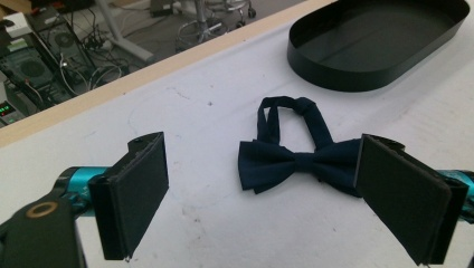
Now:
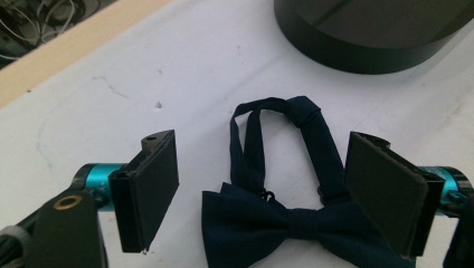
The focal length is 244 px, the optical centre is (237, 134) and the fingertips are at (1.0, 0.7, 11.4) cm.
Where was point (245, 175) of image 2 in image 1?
[267, 135]
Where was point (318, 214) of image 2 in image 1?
[313, 154]
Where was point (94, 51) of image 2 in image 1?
[168, 75]
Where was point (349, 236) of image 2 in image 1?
[334, 166]
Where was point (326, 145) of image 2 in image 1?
[319, 122]
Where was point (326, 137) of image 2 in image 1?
[319, 118]
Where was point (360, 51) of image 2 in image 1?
[340, 75]
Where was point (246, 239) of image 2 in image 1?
[268, 167]
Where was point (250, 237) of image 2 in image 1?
[271, 166]
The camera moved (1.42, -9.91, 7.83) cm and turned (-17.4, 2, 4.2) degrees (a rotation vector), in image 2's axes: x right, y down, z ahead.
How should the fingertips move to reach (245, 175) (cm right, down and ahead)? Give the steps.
In image 1: (267, 135)
Lens distortion: small
Corrected for the turn = (267, 135) rotated by (17.4, -2, -4.2) degrees = (257, 57)
Parallax in y = 57 - 175 = -118 px
Pixels from centre = 57 - 134 = -77 px
Depth = (focal length * move down - pixels from centre * move ahead) / parallax = (244 * (-9.91) - (-77) * 7.83) / (-118) = (-2418.04 - (-602.91)) / (-118) = -1815.13 / (-118) = 15.4 cm
Right of the camera = (x - centre x) * depth / focal length = (245 - 237) * 15.4 / 244 = 0.5 cm
Down from the camera = (y - centre y) * depth / focal length = (175 - 134) * 15.4 / 244 = 2.6 cm
Offset = (right, down, depth) - fingertips = (0.5, 2.6, 15.4) - (1.0, 0.7, 11.4) = (-0.5, 1.9, 4.0) cm
Between the fingers? no
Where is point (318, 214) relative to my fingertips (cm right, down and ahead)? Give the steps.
In image 1: (313, 154)
Lens distortion: small
Corrected for the turn = (313, 154) rotated by (17.4, -2, -4.2) degrees = (304, 74)
Parallax in y = 74 - 214 = -140 px
Pixels from centre = 74 - 134 = -60 px
Depth = (focal length * move down - pixels from centre * move ahead) / parallax = (244 * (-9.91) - (-60) * 7.83) / (-140) = (-2418.04 - (-469.8)) / (-140) = -1948.24 / (-140) = 13.9 cm
Right of the camera = (x - centre x) * depth / focal length = (318 - 237) * 13.9 / 244 = 4.6 cm
Down from the camera = (y - centre y) * depth / focal length = (214 - 134) * 13.9 / 244 = 4.6 cm
Offset = (right, down, depth) - fingertips = (4.6, 4.6, 13.9) - (1.0, 0.7, 11.4) = (3.6, 3.9, 2.5) cm
Between the fingers? no
